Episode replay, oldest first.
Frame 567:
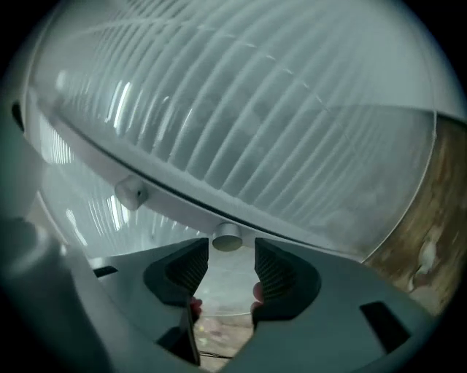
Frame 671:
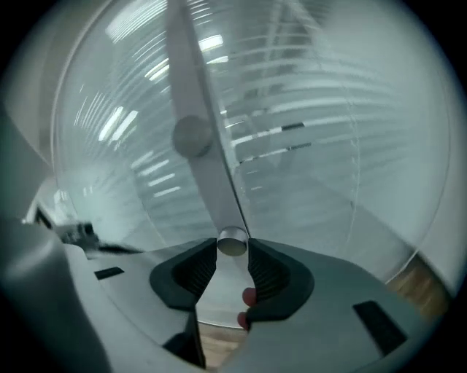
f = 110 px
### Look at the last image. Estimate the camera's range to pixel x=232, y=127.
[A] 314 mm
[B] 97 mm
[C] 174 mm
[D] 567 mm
B

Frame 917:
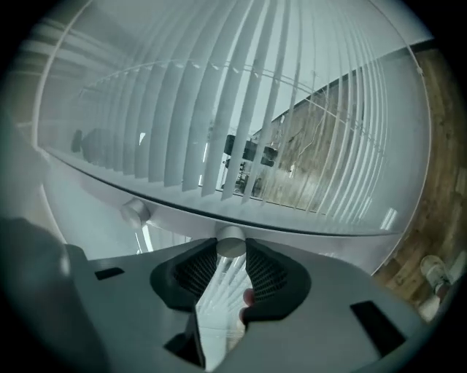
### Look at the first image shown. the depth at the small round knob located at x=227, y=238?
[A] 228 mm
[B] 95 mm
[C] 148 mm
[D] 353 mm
B

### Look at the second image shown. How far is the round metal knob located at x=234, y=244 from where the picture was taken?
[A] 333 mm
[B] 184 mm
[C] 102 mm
C

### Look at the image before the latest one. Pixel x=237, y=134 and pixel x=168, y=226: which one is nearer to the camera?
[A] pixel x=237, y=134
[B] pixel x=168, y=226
A

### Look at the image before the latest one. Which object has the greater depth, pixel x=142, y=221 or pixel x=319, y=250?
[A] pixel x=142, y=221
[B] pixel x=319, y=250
A

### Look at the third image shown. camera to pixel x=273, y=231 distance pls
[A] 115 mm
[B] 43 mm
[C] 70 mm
A

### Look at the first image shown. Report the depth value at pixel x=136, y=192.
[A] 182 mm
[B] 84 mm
B

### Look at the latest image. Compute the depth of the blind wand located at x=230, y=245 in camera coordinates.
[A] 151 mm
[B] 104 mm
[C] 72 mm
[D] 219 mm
B

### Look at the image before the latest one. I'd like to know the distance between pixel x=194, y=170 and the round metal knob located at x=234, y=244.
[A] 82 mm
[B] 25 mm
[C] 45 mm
A

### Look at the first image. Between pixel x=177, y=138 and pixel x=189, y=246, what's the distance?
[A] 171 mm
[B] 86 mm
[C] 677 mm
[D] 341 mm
B

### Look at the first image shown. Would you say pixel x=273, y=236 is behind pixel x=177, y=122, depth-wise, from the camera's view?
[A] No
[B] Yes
B

